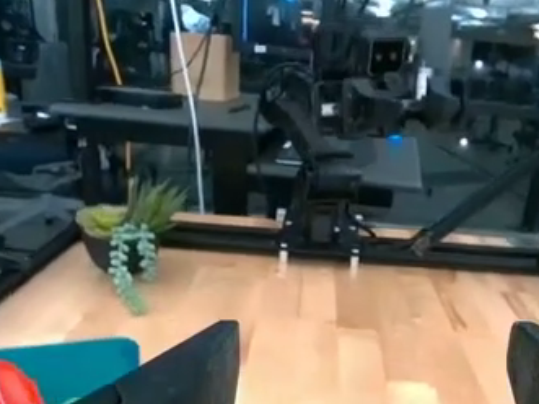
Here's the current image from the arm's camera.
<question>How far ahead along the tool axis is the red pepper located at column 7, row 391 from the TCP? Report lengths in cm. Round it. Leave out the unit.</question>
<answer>21</answer>
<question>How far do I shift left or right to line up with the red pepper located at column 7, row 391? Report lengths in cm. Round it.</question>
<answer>23 to the left</answer>
